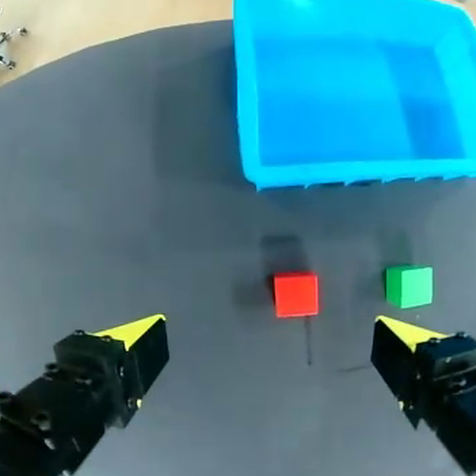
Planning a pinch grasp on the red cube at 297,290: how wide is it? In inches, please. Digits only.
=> 1.2
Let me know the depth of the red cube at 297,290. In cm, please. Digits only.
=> 19.5
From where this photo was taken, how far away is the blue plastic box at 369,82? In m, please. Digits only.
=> 0.234
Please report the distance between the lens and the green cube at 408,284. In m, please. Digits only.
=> 0.195
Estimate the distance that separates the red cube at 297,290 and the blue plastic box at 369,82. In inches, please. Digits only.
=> 7.7
